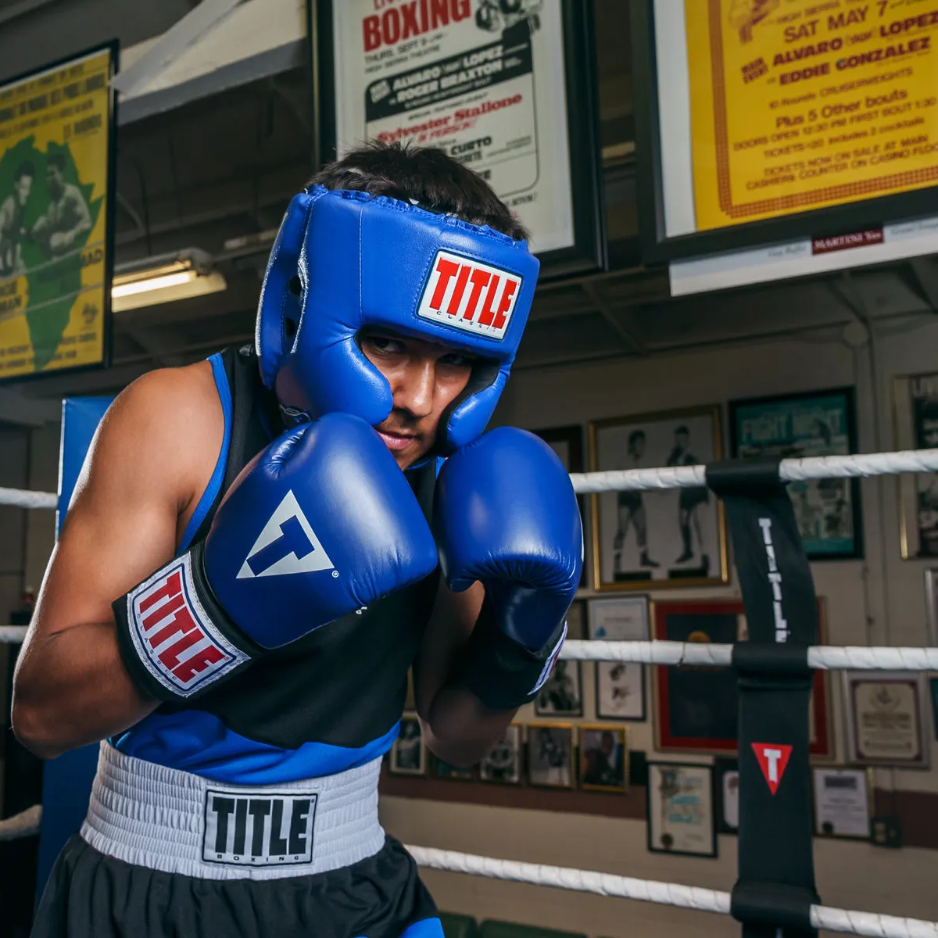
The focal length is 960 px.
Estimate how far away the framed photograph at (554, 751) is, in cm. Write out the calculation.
Opposite edges: (553, 722), (553, 787)
Real size ≈ 33.7 cm
Size in pixels = 787 - 722 = 65 px
Depth = focal length × real size / size in pixels = 960 × 33.7 / 65 = 497.7 cm
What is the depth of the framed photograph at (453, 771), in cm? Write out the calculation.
Opposite edges: (430, 766), (478, 774)
Real size ≈ 26.6 cm
Size in pixels = √((478 - 430)² + (774 - 766)²) = 49 px
Depth = focal length × real size / size in pixels = 960 × 26.6 / 49 = 521.1 cm
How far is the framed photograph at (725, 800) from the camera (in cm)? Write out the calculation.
Opposite edges: (727, 757), (727, 832)
Real size ≈ 35.1 cm
Size in pixels = 832 - 757 = 75 px
Depth = focal length × real size / size in pixels = 960 × 35.1 / 75 = 449.3 cm
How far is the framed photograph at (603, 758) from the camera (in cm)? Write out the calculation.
Opposite edges: (603, 725), (603, 791)
Real size ≈ 33.6 cm
Size in pixels = 791 - 725 = 66 px
Depth = focal length × real size / size in pixels = 960 × 33.6 / 66 = 488.7 cm
